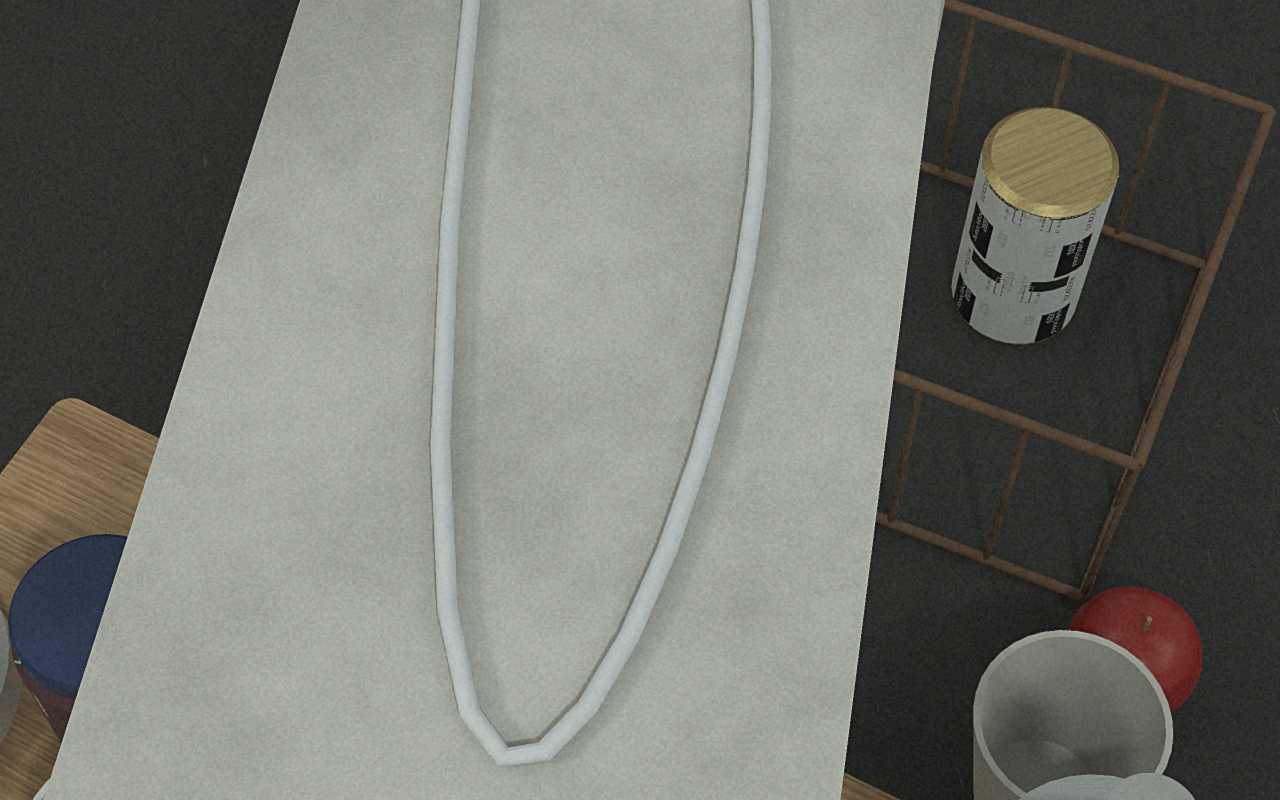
Depth-wise, which is further back, point <272, 577> or the can @ <1033, 224>?
Answer:
The can @ <1033, 224>.
Give me the range from the camera to point <1054, 163>.
Answer:
About 103.9 centimeters.
What depth would a depth sensor at the camera report for point <802, 367>?
Answer:
About 47.6 centimeters.
Is it more than 80 centimeters from the camera to point <1120, 643>? Write 1 for yes and 0 for no.
Answer:
1
For this image, is point <956, 410> less than 60 centimeters away from the camera? Write 1 for yes and 0 for no.
Answer:
0
Let me know the depth of point <1077, 176>.
Answer:
About 103.5 centimeters.
